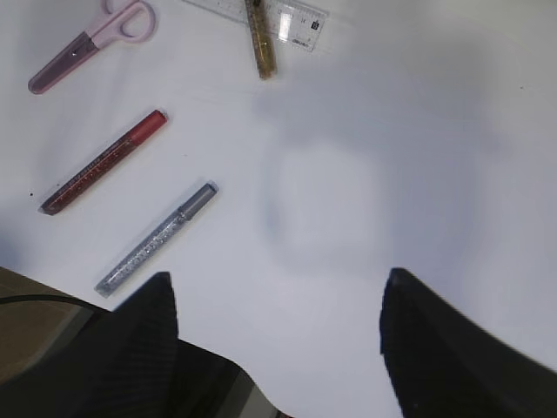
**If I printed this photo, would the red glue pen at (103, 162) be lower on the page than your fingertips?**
No

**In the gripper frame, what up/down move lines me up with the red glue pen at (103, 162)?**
5.0 cm down

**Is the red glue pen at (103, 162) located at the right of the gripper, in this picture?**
No

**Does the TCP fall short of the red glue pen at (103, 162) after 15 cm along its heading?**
Yes

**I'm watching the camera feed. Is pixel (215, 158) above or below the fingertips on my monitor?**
Above

